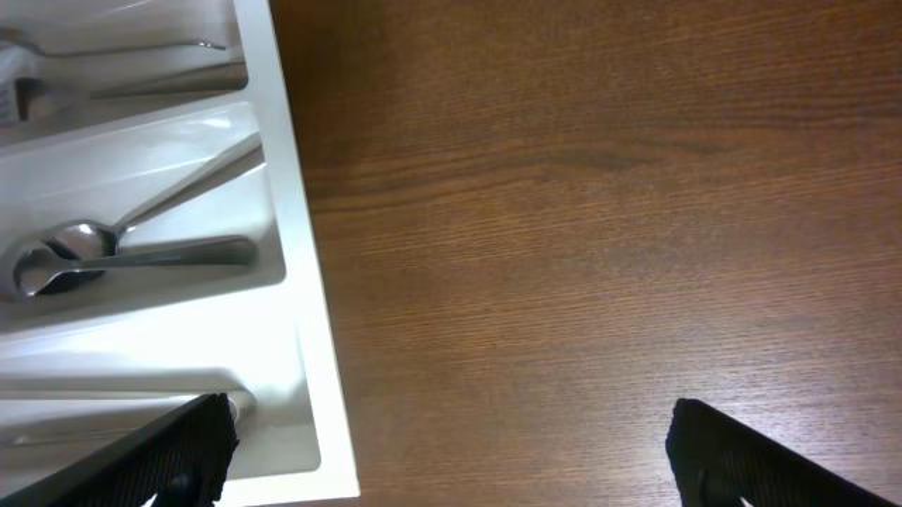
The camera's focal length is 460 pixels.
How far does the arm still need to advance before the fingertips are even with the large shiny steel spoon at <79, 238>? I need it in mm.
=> About 207 millimeters.
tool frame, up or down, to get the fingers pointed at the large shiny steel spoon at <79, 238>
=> Down.
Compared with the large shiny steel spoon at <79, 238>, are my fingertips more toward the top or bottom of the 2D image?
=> Bottom.
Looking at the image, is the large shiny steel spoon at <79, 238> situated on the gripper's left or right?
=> Left.
